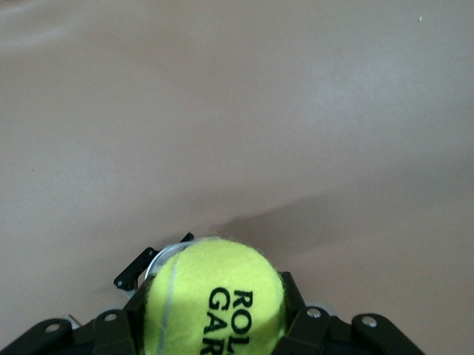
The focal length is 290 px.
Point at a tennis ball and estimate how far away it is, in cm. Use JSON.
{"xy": [215, 302], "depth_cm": 11.2}
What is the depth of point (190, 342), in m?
0.109
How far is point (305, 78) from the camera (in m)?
0.413
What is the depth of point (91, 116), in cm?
45.3
